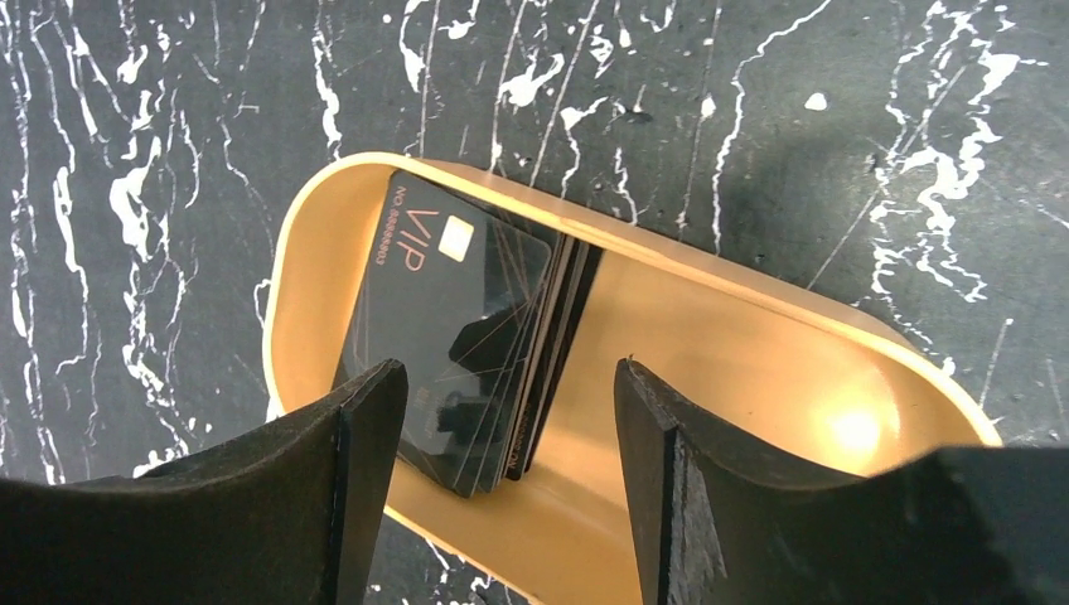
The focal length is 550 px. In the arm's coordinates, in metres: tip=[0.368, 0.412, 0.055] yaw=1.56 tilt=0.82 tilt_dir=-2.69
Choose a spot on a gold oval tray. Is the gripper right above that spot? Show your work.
Gold oval tray: pixel (756, 378)
Spot straight below the gripper: (516, 367)
Gap right in the picture ~ 0.062 m
Gap up in the picture ~ -0.003 m
Picture right, in the arm's axes = (cos(yaw), sin(yaw)) = (cos(1.56), sin(1.56)) = (0.011, 1.000)
Picture up, in the arm's axes = (-sin(yaw), cos(yaw)) = (-1.000, 0.011)
Move = gap right * picture right + gap up * picture up = 0.062 * (0.011, 1.000) + (-0.003) * (-1.000, 0.011) = (0.004, 0.062) m
Target = tip + move = (0.368, 0.412) + (0.004, 0.062) = (0.372, 0.474) m
Length of the move = sqrt(0.004**2 + 0.062**2) = 0.062 m
Lined up (within 0.02 m)? 0.062 >= 0.02, so no
